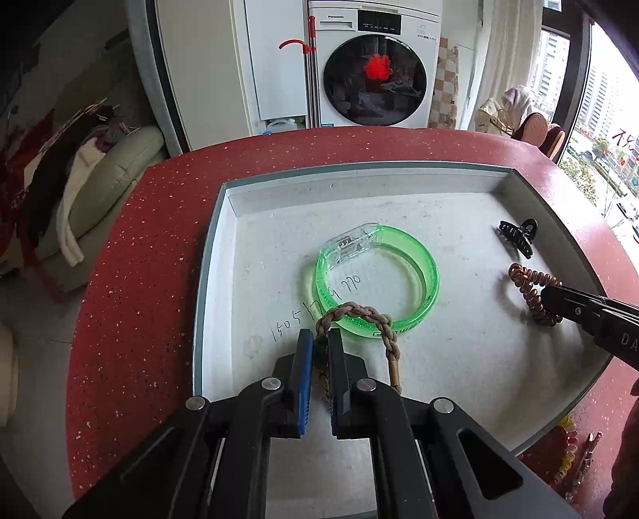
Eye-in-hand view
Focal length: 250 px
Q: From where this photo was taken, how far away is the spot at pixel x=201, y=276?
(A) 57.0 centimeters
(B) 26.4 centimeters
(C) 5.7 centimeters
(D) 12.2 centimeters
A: (D) 12.2 centimeters
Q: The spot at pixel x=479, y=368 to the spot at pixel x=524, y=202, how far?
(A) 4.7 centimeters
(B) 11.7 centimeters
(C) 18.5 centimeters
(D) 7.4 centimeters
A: (C) 18.5 centimeters
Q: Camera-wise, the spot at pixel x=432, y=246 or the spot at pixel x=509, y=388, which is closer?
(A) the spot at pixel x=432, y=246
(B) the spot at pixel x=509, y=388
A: (B) the spot at pixel x=509, y=388
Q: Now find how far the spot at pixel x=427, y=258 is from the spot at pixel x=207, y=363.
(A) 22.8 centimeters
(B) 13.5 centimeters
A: (B) 13.5 centimeters
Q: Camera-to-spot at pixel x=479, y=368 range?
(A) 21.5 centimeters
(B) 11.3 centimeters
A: (B) 11.3 centimeters
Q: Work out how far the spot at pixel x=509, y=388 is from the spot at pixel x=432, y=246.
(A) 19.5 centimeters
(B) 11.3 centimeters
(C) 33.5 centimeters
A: (B) 11.3 centimeters
